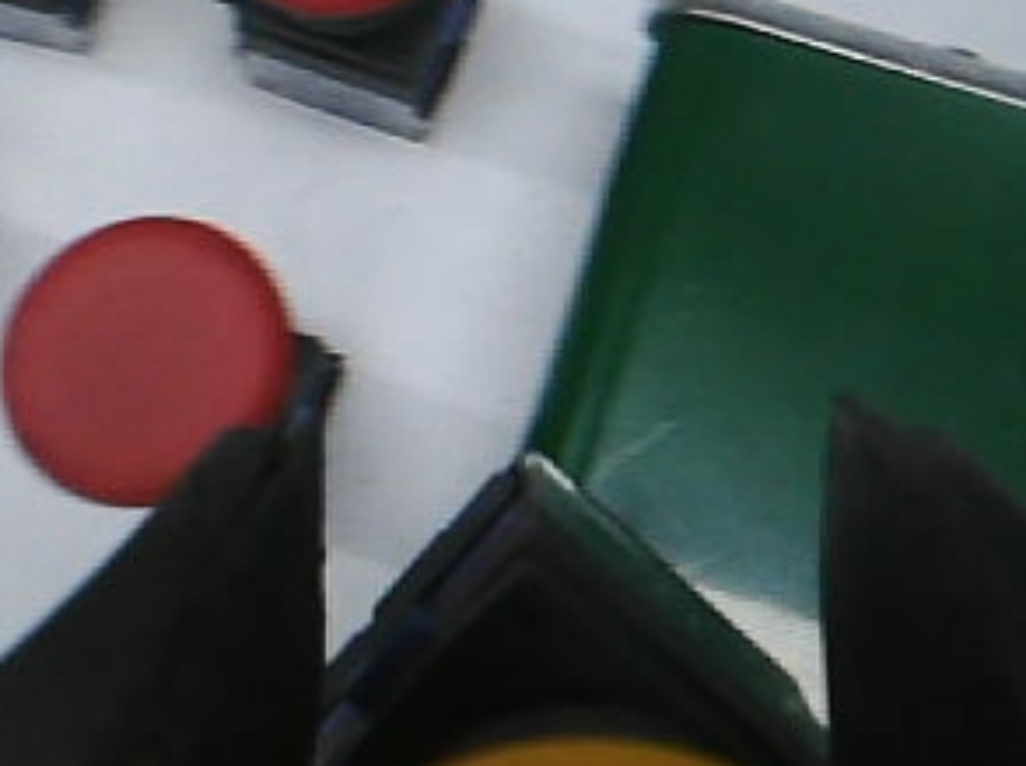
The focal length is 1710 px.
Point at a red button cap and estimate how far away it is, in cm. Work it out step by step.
Pixel: (148, 348)
Endpoints: (22, 439), (264, 267)
Apparent size = sqrt((264 - 22)^2 + (439 - 267)^2) = 297 px
True size ≈ 3.8 cm
Distance = focal length * true size / apparent size = 1710 * 3.8 / 297 = 21.9 cm
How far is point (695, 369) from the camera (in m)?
0.235
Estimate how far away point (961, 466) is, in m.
0.113
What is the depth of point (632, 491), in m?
0.230
